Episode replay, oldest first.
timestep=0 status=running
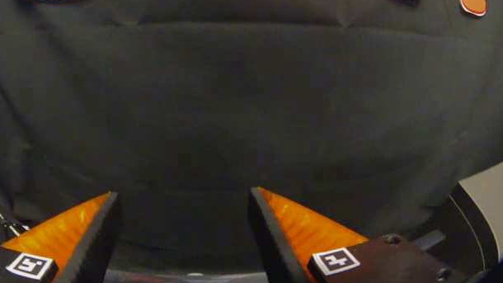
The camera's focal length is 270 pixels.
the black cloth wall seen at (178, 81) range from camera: 38.9cm.
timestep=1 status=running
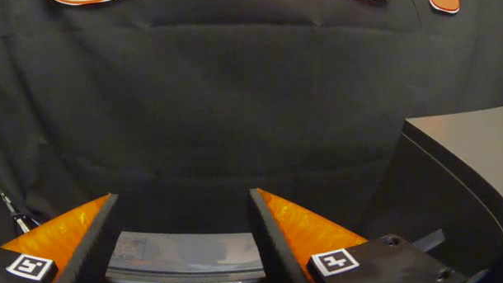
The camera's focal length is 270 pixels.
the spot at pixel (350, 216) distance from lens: 80.7cm.
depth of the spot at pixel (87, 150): 54.9cm.
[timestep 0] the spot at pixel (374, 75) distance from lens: 44.5cm.
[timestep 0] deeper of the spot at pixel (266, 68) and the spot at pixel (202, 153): The spot at pixel (202, 153).
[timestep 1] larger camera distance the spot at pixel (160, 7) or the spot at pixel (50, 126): The spot at pixel (50, 126).
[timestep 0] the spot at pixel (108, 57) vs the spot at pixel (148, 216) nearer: The spot at pixel (108, 57).
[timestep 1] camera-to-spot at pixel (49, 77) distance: 43.7cm.
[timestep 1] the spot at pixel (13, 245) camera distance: 6.8cm.
